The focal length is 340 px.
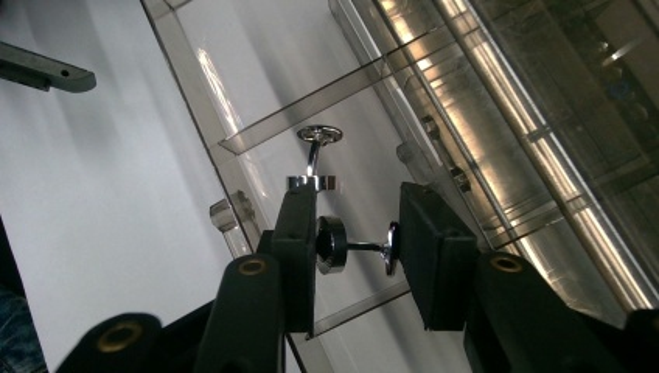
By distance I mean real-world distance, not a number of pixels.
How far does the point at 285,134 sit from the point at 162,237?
3.75 inches

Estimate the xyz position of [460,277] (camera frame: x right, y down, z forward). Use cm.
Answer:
(2.9, 2.0, 7.3)

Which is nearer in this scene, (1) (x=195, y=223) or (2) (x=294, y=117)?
(2) (x=294, y=117)

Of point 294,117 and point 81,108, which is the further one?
point 81,108

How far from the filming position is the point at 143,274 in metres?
0.198

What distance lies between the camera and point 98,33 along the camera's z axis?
0.735ft

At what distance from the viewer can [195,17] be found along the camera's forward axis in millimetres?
221

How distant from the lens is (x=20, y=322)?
10.67 inches

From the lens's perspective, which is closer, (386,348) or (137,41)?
(386,348)

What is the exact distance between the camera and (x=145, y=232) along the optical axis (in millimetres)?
201

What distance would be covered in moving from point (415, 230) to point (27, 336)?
33.2 cm

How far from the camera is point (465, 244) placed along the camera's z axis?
0.071m

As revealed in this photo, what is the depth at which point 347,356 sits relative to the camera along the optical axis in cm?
18.3

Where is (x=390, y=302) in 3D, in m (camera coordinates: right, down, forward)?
(0.034, 0.064, 0.185)

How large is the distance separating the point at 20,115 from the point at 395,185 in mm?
244

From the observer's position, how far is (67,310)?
198 millimetres

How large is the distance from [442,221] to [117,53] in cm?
23.9

